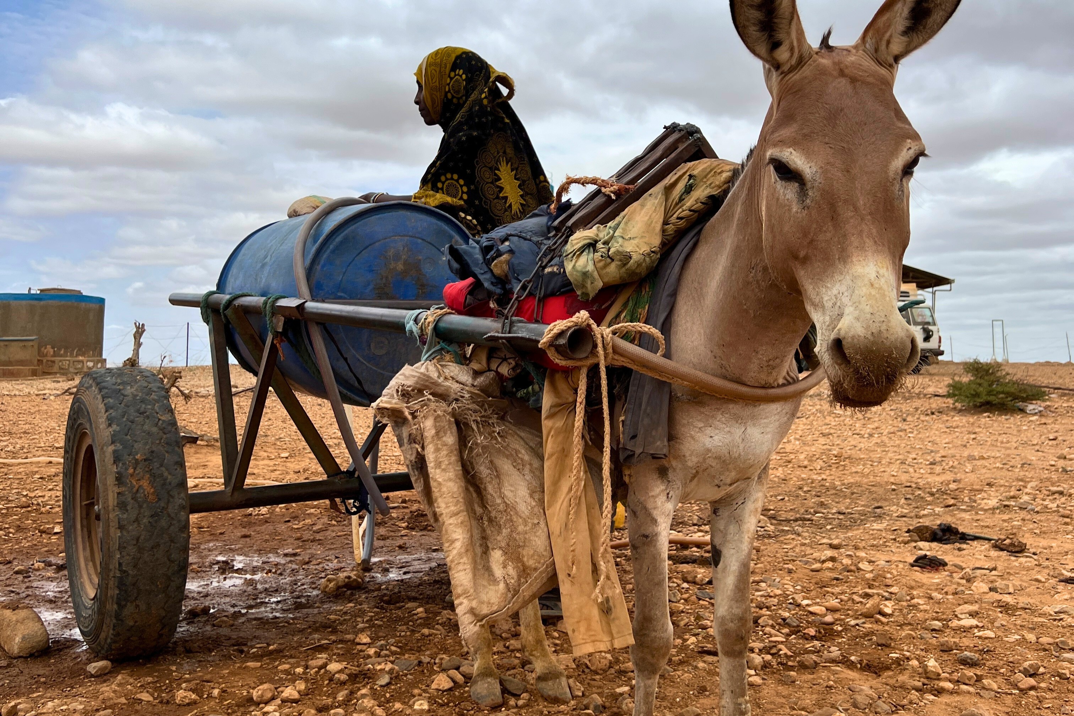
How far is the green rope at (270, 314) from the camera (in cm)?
350.6
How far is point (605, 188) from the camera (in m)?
2.736
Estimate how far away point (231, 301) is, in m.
3.906
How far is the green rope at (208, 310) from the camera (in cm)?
417.2
